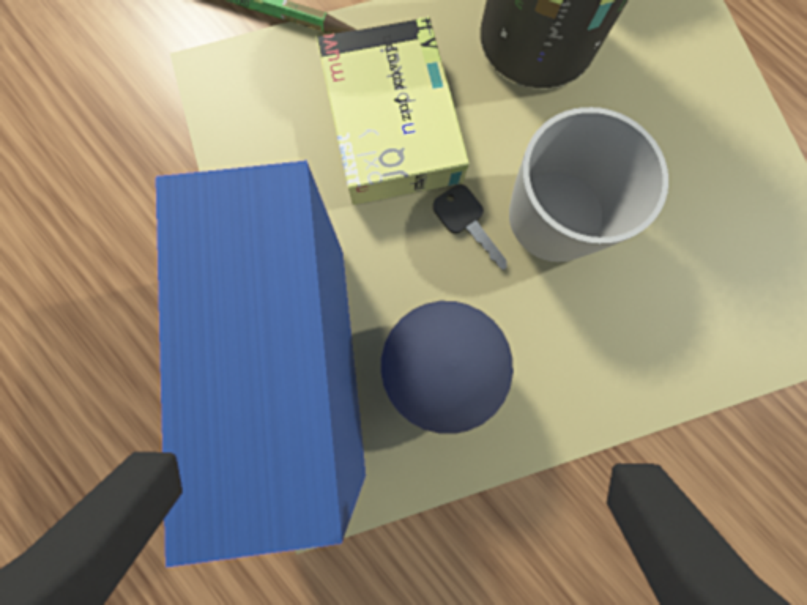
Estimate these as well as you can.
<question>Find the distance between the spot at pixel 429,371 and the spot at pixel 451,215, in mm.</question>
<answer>98</answer>
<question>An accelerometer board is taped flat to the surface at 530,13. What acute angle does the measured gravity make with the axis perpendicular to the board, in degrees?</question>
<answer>90</answer>
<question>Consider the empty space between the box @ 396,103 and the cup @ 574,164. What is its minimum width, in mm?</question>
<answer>24</answer>
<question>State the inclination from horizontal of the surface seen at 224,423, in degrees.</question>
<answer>0</answer>
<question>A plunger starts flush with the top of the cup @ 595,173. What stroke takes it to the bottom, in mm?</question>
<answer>46</answer>
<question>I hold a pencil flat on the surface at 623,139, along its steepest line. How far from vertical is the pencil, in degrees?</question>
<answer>5</answer>
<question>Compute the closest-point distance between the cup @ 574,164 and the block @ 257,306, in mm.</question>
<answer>83</answer>
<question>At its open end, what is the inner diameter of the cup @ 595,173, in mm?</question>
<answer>57</answer>
